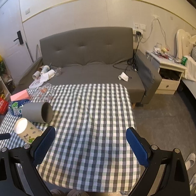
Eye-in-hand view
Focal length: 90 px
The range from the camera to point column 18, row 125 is 18 centimetres.
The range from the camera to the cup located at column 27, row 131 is 18 centimetres.
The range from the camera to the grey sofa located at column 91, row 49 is 96 centimetres.
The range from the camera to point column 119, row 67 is 95 centimetres.
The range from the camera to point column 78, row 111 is 31 centimetres.
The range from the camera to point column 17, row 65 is 120 centimetres.
